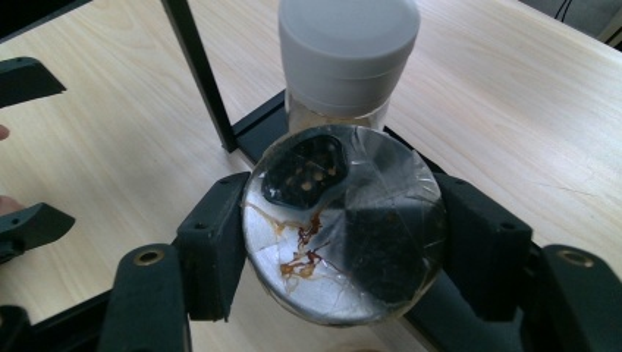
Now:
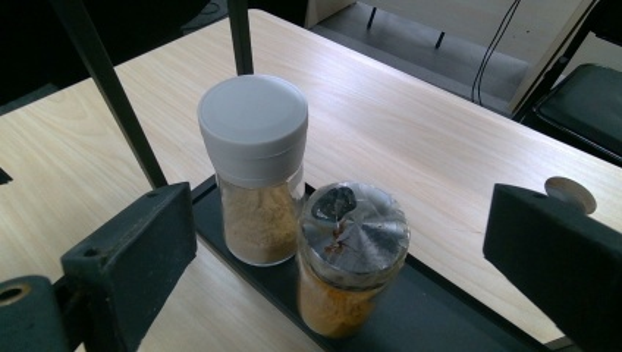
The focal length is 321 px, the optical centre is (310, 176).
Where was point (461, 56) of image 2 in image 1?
out of view
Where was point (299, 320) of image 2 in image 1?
hidden
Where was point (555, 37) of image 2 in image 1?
out of view
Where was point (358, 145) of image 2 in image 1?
[431, 78]
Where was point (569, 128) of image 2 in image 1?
out of view
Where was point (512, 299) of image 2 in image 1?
hidden
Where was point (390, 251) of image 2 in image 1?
moved
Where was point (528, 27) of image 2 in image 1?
out of view
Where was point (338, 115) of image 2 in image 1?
hidden
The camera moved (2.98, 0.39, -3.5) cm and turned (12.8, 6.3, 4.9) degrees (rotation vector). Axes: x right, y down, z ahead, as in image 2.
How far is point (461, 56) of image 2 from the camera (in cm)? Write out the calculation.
Same point in image 1: out of view, so can't triangulate
Depth by eye ≈ 180.7 cm
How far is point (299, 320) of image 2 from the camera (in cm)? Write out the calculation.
Same point in image 1: hidden, so can't triangulate
Depth by eye ≈ 30.4 cm
